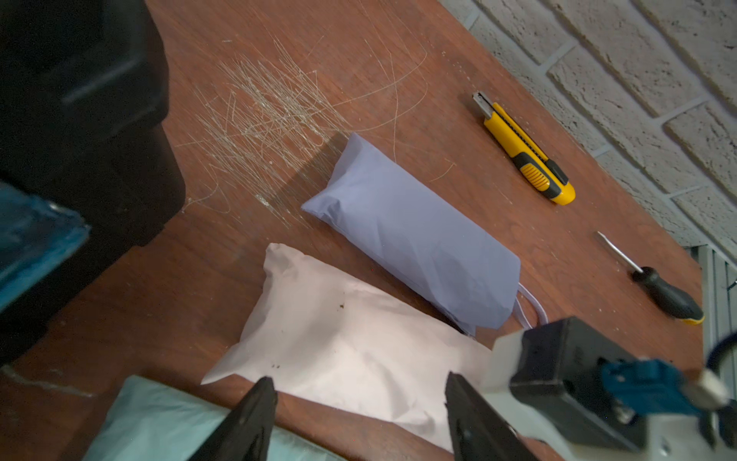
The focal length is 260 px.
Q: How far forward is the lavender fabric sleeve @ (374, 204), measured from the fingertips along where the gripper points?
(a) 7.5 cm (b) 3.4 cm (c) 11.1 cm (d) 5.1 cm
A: c
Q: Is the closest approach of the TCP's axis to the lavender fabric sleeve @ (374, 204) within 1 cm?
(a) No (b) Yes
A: a
